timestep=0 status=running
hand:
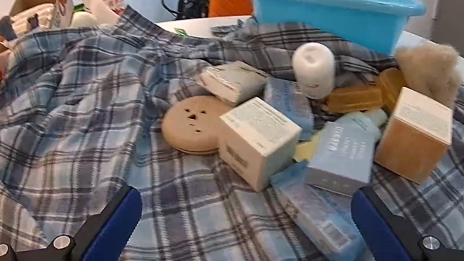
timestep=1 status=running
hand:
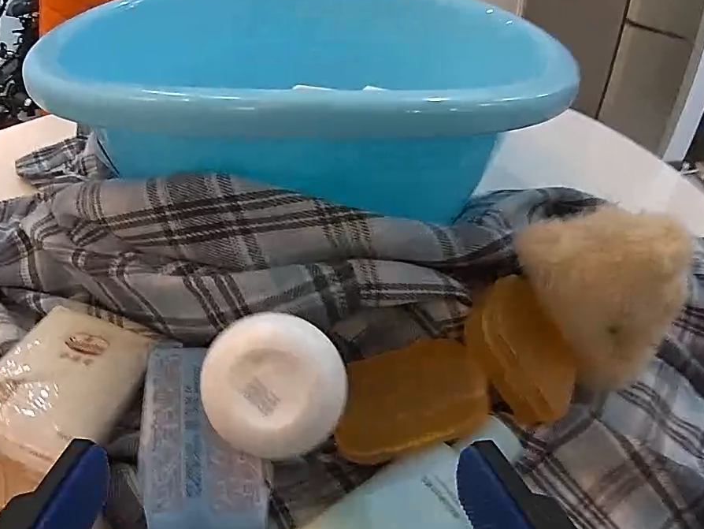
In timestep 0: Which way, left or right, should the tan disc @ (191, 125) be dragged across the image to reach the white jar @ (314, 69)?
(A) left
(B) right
(B) right
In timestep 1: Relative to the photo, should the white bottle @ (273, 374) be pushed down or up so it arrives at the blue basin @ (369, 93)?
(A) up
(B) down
(A) up
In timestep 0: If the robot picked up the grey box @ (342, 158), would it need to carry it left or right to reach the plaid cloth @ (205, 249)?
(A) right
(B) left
(B) left
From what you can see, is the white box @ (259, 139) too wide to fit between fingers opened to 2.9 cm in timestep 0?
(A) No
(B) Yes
(B) Yes
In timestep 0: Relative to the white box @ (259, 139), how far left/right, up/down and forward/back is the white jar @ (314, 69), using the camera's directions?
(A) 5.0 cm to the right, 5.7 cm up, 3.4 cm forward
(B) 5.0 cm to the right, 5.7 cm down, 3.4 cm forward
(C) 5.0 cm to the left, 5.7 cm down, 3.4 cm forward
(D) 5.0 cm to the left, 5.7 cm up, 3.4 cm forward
(A) 5.0 cm to the right, 5.7 cm up, 3.4 cm forward
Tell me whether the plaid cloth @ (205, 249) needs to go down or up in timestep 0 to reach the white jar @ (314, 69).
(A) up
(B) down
(A) up
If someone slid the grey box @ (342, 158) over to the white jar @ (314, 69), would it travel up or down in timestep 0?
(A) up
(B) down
(A) up
